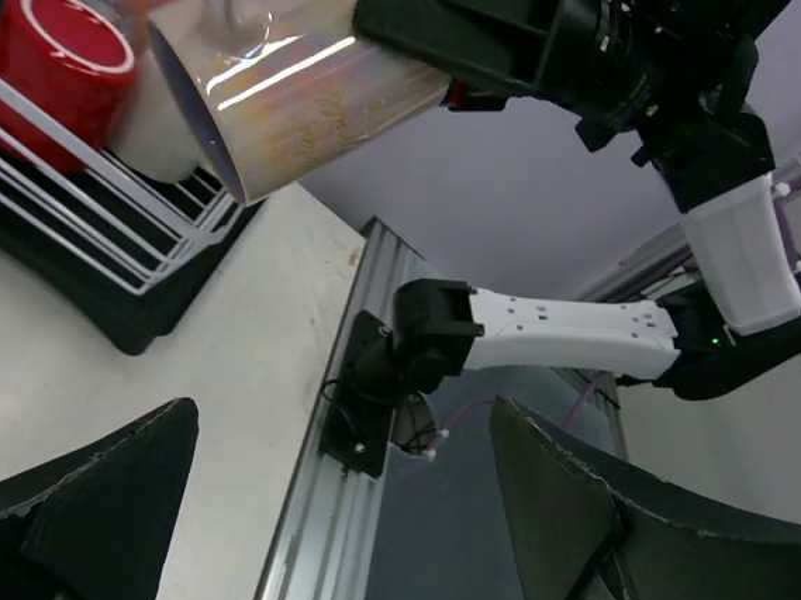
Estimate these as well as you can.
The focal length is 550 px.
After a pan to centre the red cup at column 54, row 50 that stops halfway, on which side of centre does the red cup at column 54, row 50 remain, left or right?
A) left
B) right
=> A
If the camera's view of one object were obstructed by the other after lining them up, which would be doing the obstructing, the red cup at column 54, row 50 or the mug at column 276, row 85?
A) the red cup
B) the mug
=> B
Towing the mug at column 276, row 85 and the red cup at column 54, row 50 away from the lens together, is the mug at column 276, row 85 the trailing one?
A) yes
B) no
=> A
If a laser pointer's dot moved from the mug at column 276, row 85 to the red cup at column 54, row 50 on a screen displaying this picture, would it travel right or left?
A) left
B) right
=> A
